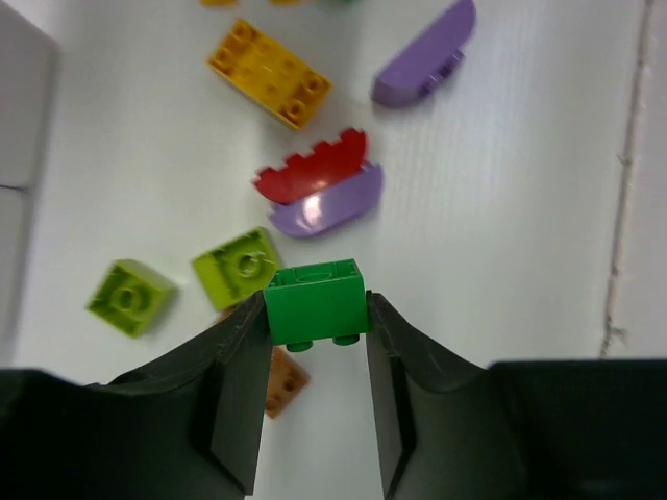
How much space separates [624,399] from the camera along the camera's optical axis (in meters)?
0.03

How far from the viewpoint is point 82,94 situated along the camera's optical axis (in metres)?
0.24

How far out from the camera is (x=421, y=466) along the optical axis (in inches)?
2.49

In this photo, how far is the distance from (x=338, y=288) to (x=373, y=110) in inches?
5.69

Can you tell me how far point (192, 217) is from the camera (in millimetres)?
239

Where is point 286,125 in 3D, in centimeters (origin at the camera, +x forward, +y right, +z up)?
(23.7, -3.0, 7.2)

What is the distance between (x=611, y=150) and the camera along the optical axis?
0.773 feet

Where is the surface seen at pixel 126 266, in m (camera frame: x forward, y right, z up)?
(0.220, -0.114, -0.009)

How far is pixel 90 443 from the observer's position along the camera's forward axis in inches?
1.72

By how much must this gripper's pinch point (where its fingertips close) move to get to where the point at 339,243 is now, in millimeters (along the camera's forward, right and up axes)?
(89, 8, 23)

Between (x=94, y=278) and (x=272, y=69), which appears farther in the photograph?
(x=94, y=278)

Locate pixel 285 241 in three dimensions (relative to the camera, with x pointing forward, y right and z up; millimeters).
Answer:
(239, -31, 5)

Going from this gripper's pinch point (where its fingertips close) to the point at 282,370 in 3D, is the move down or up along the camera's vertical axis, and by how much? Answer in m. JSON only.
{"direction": "down", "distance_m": 0.050}

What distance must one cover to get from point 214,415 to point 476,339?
7.70 inches

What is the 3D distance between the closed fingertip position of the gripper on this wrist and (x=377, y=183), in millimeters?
83

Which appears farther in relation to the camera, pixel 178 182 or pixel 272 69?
pixel 178 182

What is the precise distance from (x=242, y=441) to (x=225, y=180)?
0.17 meters

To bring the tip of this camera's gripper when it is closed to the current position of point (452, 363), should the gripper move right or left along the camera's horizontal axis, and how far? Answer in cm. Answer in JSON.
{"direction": "right", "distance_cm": 3.0}

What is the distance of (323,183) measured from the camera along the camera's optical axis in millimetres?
208

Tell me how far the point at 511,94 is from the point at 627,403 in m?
0.24

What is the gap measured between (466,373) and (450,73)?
0.21m

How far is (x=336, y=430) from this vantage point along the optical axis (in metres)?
0.24

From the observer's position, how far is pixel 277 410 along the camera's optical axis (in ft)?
0.76

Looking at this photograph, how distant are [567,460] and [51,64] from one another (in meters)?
0.30
